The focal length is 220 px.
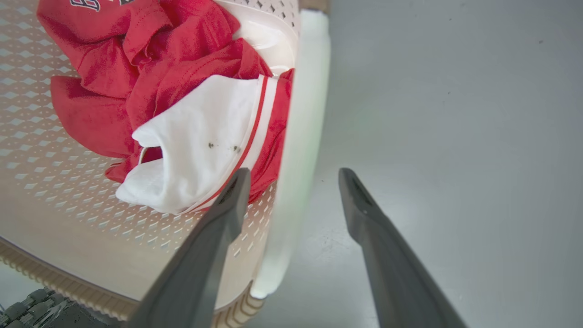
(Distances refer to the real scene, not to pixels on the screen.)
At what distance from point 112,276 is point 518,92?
1.186 feet

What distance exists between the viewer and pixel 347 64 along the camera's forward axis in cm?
21.8

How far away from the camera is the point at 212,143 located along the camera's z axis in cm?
18.4

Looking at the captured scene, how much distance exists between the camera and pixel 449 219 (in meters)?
0.244

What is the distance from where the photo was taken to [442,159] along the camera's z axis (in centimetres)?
22.7

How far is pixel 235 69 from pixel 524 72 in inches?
10.15

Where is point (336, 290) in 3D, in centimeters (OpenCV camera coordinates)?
(6.5, 17.9, 30.9)

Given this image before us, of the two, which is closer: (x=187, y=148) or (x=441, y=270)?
(x=187, y=148)

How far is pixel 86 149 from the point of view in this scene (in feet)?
0.812

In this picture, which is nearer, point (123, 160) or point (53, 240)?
point (53, 240)

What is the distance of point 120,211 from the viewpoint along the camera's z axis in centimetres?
20.6

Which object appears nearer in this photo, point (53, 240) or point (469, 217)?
point (53, 240)

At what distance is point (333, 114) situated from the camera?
236mm

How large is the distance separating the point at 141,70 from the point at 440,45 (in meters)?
0.269

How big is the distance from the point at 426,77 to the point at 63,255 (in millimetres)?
330

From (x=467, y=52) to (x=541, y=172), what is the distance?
142 millimetres

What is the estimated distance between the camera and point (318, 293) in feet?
1.040

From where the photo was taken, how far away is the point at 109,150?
0.773 feet

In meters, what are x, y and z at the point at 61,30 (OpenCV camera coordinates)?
(-0.206, -0.118, 0.193)

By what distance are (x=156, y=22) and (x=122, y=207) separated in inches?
6.61

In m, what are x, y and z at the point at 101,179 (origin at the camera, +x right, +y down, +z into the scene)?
(-0.196, 0.019, 0.231)
